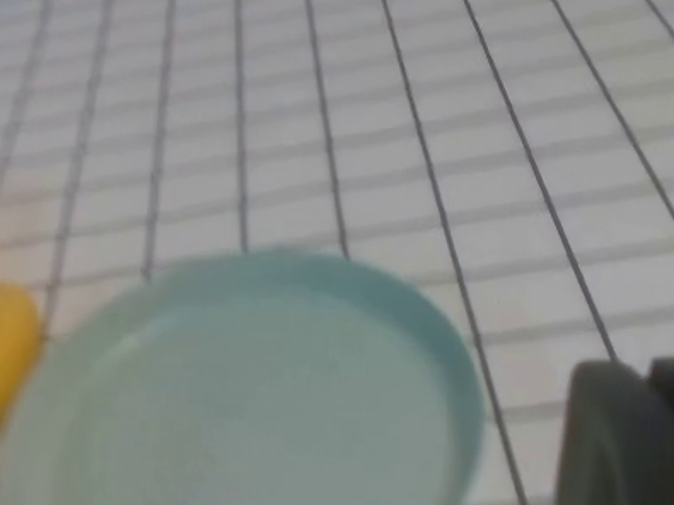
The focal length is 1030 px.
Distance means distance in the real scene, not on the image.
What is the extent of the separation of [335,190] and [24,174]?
196 millimetres

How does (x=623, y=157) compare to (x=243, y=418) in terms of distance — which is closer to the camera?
(x=243, y=418)

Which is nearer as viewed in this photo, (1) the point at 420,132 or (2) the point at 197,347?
(2) the point at 197,347

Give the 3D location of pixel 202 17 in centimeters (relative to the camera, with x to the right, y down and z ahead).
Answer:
(-9.6, -16.7, 73.1)

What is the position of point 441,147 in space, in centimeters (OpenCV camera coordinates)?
(5.4, -5.5, 54.8)

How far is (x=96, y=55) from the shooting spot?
713 mm

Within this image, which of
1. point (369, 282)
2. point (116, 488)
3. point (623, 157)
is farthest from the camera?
point (623, 157)

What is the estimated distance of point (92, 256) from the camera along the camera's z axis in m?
0.526

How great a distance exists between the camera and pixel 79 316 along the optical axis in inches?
19.25

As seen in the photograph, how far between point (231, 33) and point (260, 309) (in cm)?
29.9

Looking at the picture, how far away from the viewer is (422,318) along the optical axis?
43.1cm

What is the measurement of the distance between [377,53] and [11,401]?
0.325 metres

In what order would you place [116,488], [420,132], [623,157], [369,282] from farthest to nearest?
[420,132]
[623,157]
[369,282]
[116,488]

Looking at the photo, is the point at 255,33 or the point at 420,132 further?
the point at 255,33

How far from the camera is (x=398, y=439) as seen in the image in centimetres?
39.5

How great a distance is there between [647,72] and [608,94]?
0.028 meters

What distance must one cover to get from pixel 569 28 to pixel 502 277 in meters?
0.226

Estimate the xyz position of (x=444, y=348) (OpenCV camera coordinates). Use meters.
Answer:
(0.043, 0.038, 0.418)

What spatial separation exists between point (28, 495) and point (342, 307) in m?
0.153

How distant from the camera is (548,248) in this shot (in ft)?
1.548

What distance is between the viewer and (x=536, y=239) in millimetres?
477

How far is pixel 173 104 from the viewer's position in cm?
63.7

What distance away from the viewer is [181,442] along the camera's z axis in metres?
0.413
